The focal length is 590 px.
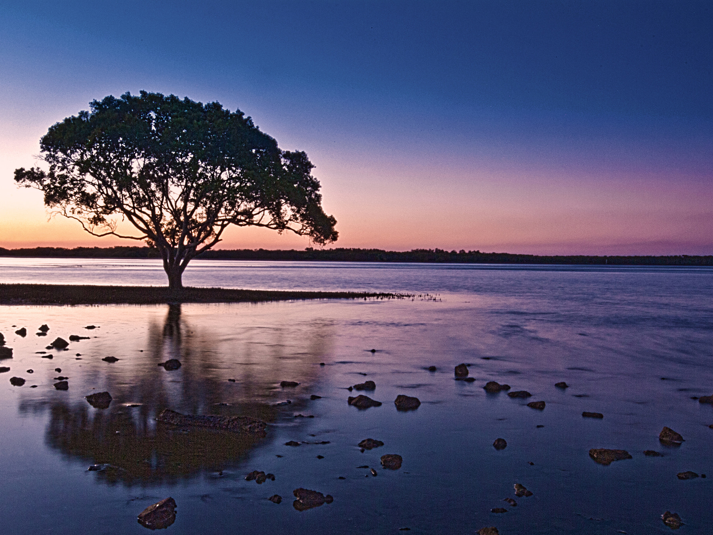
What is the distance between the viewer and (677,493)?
876cm

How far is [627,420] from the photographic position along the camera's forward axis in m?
13.0

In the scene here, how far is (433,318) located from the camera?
35730 mm

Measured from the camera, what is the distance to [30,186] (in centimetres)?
4411

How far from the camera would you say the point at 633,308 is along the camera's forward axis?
47.8m

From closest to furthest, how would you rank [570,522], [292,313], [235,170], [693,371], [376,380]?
1. [570,522]
2. [376,380]
3. [693,371]
4. [292,313]
5. [235,170]

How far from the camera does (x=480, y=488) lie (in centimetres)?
879

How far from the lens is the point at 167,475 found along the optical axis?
8.85 meters

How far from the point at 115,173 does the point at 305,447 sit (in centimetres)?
3744

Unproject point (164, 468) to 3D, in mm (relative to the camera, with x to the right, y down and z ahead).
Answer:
(-2983, 3123, 9099)

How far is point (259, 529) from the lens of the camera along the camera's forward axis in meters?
7.33

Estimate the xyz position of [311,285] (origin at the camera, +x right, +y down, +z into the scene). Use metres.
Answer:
(-6.12, 2.39, 79.28)

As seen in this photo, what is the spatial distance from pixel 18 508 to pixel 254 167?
37121mm

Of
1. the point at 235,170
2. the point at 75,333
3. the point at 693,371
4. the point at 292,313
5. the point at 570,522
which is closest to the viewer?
the point at 570,522

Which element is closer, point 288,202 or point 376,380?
point 376,380

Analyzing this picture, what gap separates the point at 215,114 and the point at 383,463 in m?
39.1

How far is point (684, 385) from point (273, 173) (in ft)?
108

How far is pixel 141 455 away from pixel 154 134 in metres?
36.7

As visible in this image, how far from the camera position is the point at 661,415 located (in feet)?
44.5

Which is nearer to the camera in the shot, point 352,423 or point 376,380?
point 352,423

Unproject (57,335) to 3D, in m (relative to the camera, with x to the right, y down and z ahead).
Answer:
(-12.17, 2.77, 23.90)

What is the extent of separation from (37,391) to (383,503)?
10.1 meters

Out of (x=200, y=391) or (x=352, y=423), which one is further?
(x=200, y=391)
